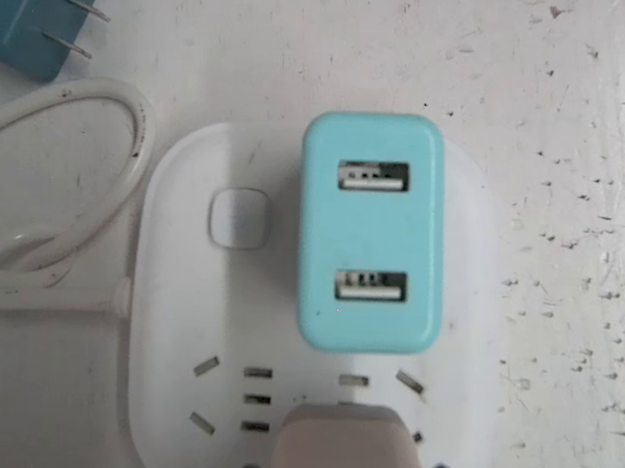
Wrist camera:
> Would the white rounded socket hub be right of centre in a horizontally flipped copy of this image?
yes
> An instruction says 'move ___ from the light blue charger to reach the white rounded socket hub' in the camera's view. Which word would make it wrong, left or right?
right
> If this photo were turned upside down, which would then appear lower in it: the white rounded socket hub or the light blue charger?
the light blue charger
> By the rule that equal-sized things look smaller with distance, which of two equal-sized objects at these positions would seem largest, the light blue charger or the white rounded socket hub?
the light blue charger
> If someone said the white rounded socket hub is farther from the camera than the light blue charger, would they be wrong or right?
right
